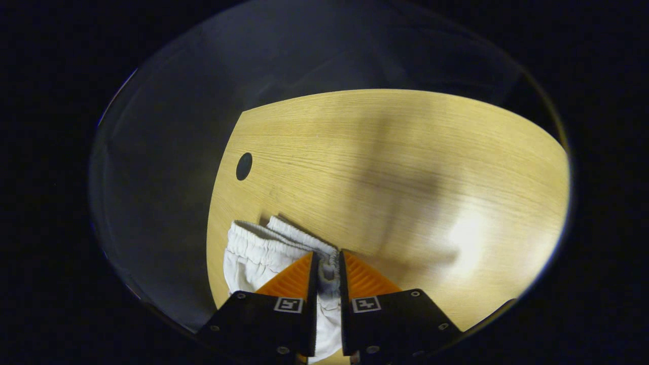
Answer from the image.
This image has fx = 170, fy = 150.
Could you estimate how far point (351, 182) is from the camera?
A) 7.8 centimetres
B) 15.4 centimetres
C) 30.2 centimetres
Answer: B)
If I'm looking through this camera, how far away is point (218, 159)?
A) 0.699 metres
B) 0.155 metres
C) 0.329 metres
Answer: C)
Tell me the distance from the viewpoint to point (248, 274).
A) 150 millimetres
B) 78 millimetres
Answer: A)
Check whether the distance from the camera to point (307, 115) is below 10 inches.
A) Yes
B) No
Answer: A)
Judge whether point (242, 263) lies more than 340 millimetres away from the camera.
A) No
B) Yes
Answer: A)
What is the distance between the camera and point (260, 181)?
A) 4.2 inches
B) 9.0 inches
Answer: B)
